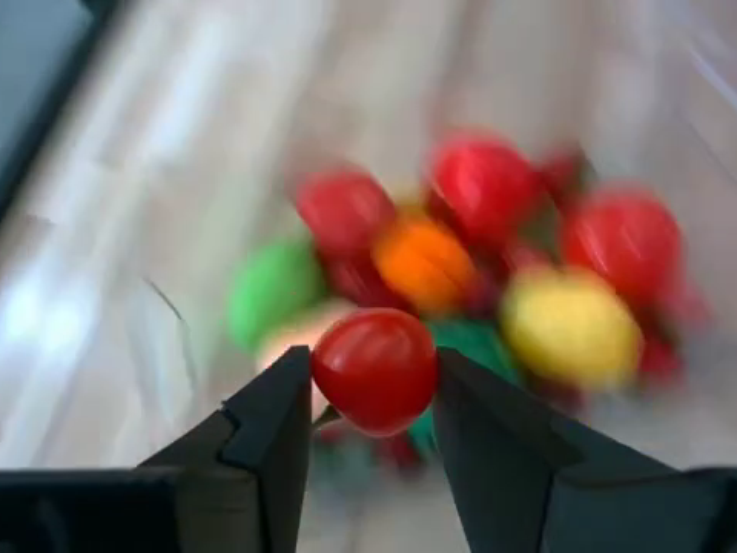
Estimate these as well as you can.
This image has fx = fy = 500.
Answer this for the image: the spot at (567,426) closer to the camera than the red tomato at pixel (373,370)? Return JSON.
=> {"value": true}
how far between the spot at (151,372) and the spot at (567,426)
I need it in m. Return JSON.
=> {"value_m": 0.294}
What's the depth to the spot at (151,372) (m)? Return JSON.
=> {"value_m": 0.309}
